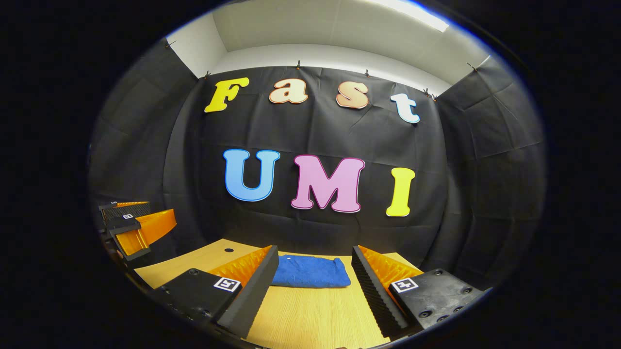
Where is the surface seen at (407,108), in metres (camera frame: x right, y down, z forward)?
(0.697, -0.580, 0.864)

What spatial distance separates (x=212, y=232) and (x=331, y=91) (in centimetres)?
131.9

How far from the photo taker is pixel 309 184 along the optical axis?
2.637 feet

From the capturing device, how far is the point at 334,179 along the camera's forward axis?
79.9cm

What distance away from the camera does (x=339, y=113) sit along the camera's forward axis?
840 mm

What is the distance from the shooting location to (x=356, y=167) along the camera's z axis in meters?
0.799

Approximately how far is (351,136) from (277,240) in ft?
2.616

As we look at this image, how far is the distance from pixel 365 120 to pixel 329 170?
0.419m

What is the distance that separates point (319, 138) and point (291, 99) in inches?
14.28

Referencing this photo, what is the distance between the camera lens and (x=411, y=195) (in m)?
0.789

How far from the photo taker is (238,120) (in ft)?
2.712

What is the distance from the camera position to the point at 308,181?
80.4 cm

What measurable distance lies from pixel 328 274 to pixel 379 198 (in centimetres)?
51.9

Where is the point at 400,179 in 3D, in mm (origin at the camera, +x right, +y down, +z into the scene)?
(518, 6, 796)

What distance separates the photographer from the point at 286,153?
0.824 metres

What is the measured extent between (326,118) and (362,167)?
0.379 m

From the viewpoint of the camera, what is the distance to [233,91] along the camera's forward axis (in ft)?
2.685

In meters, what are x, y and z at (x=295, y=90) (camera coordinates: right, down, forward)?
(-0.106, -0.655, 0.862)
